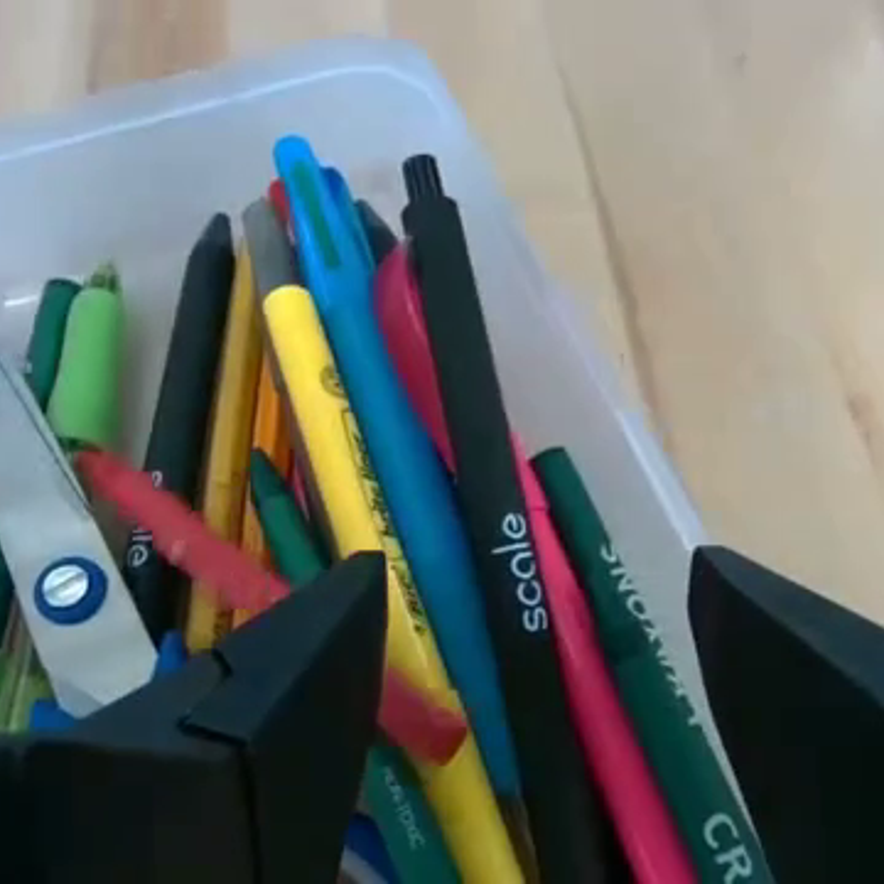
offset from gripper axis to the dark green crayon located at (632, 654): Right by 0.015 metres, then down by 0.016 metres
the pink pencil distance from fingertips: 0.032 metres
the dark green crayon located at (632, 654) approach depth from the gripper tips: 0.008 metres
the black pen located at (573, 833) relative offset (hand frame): Right by 0.004 metres, then down by 0.029 metres, then back by 0.014 metres
